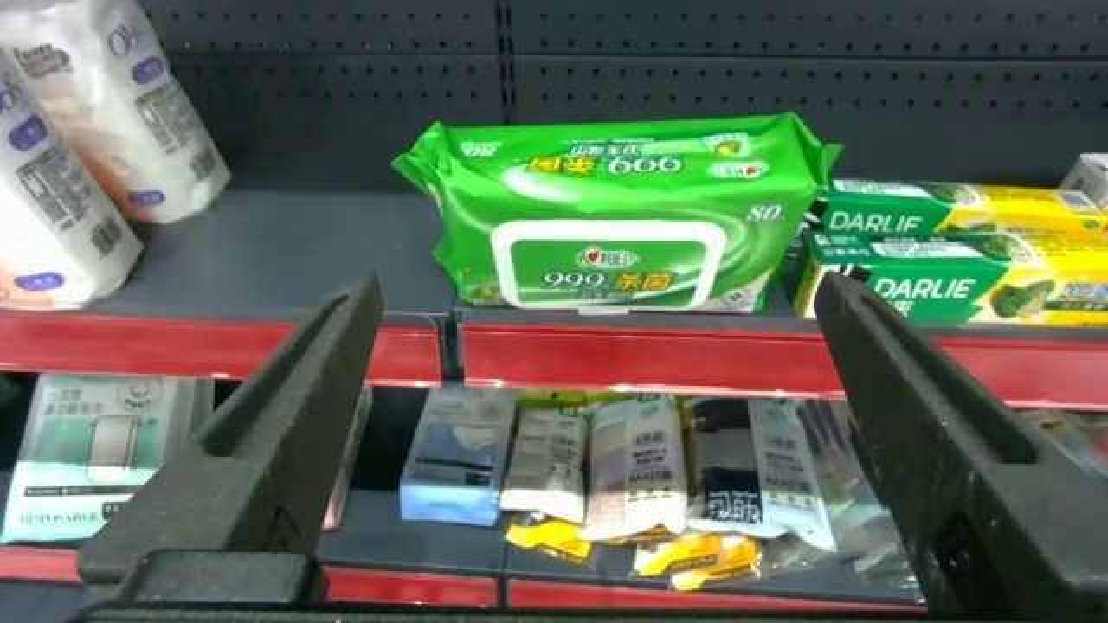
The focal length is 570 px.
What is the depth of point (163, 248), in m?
0.417
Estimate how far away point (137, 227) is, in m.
0.437
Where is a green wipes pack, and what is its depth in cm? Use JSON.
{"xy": [605, 218], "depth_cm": 28.0}
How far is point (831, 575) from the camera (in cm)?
62.6
